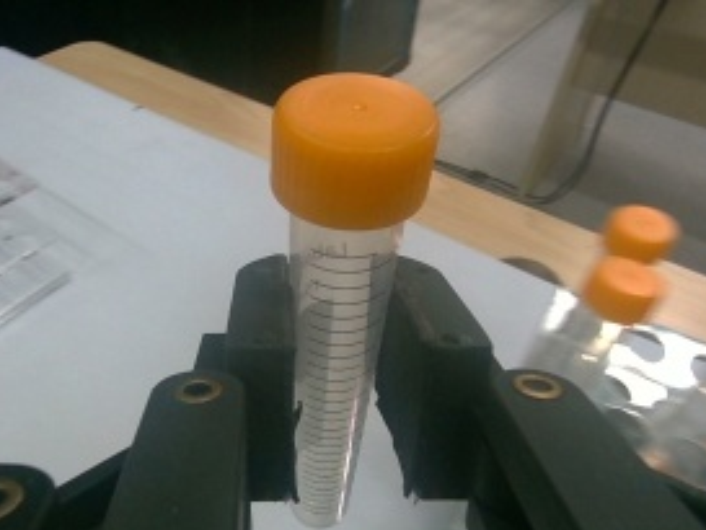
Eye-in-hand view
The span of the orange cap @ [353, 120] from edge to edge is 2 cm.
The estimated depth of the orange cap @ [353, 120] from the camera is 6 cm.
